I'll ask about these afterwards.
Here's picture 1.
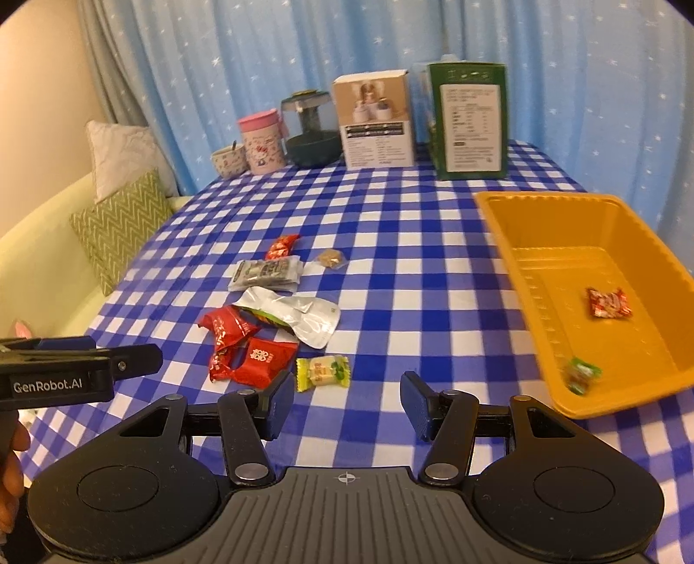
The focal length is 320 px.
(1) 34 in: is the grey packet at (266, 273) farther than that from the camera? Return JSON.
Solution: {"estimate": false}
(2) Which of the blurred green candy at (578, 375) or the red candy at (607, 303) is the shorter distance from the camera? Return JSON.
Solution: {"estimate": "blurred green candy"}
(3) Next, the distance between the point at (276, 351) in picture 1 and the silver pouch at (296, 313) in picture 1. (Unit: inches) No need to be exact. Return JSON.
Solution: {"estimate_in": 2}
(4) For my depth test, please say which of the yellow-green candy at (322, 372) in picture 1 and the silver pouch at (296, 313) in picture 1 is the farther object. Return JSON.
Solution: {"estimate": "silver pouch"}
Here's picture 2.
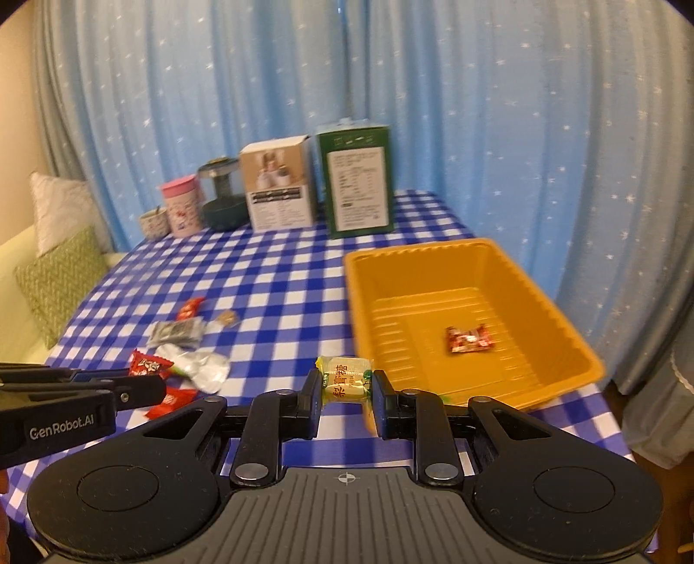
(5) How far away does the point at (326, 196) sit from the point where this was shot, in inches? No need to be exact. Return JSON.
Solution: {"estimate_in": 22}
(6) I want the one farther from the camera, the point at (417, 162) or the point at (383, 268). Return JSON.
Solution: {"estimate": "point at (417, 162)"}
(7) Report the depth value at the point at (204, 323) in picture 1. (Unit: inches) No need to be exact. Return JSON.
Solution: {"estimate_in": 13}
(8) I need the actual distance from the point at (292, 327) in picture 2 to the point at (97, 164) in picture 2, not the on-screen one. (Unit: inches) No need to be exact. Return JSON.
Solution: {"estimate_in": 54}
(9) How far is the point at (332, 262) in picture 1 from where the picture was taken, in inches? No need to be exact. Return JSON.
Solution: {"estimate_in": 15}
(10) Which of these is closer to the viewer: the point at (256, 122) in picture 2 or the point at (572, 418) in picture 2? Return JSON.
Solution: {"estimate": "point at (572, 418) in picture 2"}
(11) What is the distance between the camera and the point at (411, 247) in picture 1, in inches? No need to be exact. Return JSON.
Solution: {"estimate_in": 15}
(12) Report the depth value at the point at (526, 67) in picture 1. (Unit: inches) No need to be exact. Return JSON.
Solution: {"estimate_in": 22}
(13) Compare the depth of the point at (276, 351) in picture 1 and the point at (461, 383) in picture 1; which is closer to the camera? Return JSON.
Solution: {"estimate": "point at (461, 383) in picture 1"}
